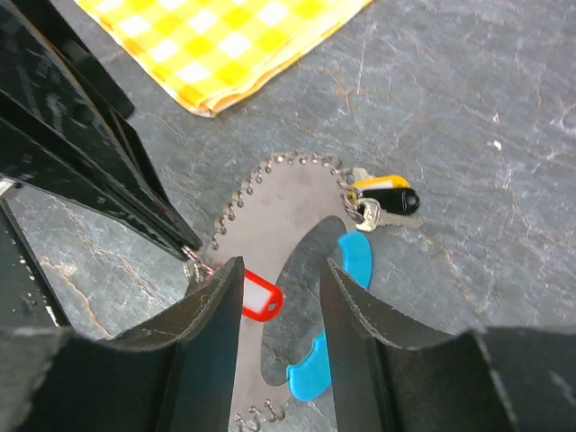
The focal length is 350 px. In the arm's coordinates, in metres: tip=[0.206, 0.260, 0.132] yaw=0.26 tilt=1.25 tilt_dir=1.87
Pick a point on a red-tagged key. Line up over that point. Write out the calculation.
Red-tagged key: at (263, 296)
Going straight down, the gripper lands at: (302, 305)
Offset right in the image ≈ -0.017 m
Offset up in the image ≈ -0.004 m
Image right, in the arm's axes = (cos(yaw), sin(yaw)) = (cos(0.26), sin(0.26)) = (0.966, 0.257)
Image up, in the arm's axes = (-sin(yaw), cos(yaw)) = (-0.257, 0.966)
Move = offset right × image right + offset up × image up = -0.017 × (0.966, 0.257) + (-0.004) × (-0.257, 0.966) = (-0.015, -0.008) m
Target = tip + move = (0.206, 0.260) + (-0.015, -0.008) = (0.191, 0.252) m
Distance to move = √((-0.015)² + (-0.008)²) = 0.017 m
Lined up before moving (within 0.02 m)? 0.017 < 0.02, so yes
